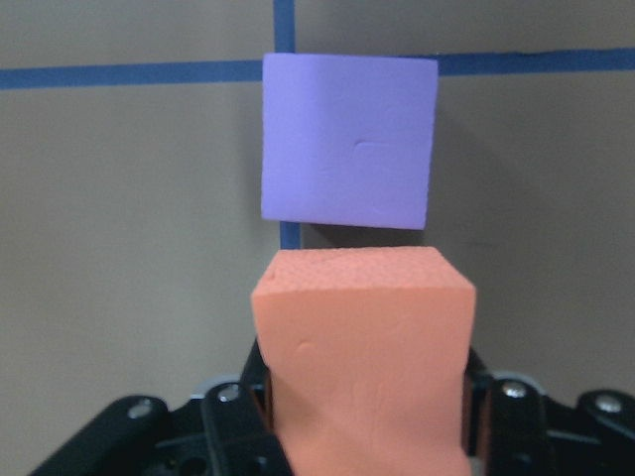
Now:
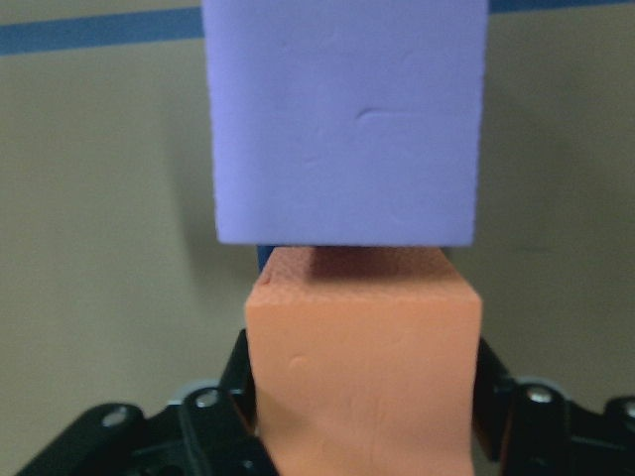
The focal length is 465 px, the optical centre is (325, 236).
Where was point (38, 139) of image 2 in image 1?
[126, 146]
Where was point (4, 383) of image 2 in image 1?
[80, 329]
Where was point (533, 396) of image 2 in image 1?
on the gripper
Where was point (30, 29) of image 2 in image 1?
[129, 68]
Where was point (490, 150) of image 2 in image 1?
[456, 172]
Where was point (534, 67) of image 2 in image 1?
[489, 115]
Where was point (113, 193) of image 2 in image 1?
[177, 189]
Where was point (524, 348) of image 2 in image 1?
[478, 324]
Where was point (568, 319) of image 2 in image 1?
[511, 303]
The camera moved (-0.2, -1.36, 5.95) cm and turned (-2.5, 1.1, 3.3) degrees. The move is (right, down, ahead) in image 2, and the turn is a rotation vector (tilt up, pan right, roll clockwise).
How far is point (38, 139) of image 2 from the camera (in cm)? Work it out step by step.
Same point in image 1: (126, 146)
Lens distortion: small
Corrected for the turn = (126, 146) rotated by (2.5, -1.1, -3.3) degrees = (108, 136)
Disparity in x = 108 - 38 = 70 px
Pixels from centre = 108 - 325 = -217 px
Depth = (focal length · move right - pixels from centre · move ahead) / disparity = (465 · (-0.2) - (-217) · 5.95) / 70 = (-93 - (-1291.15)) / 70 = 1198.15 / 70 = 17.1 cm
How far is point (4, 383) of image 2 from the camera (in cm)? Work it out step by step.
Same point in image 1: (80, 329)
Lens distortion: small
Corrected for the turn = (80, 329) rotated by (2.5, -1.1, -3.3) degrees = (76, 323)
Disparity in x = 76 - 4 = 72 px
Pixels from centre = 76 - 325 = -249 px
Depth = (focal length · move right - pixels from centre · move ahead) / disparity = (465 · (-0.2) - (-249) · 5.95) / 72 = (-93 - (-1481.55)) / 72 = 1388.55 / 72 = 19.3 cm
